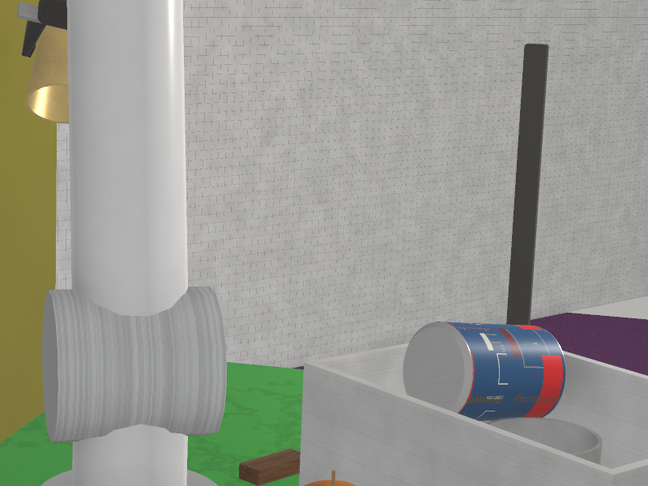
the can seen at 486,369 range from camera	1.11 m.
the surface at 279,2 depth value	4.57 m.
the surface at 399,35 observed depth	4.94 m.
camera depth of the block seen at 270,467	1.24 m.
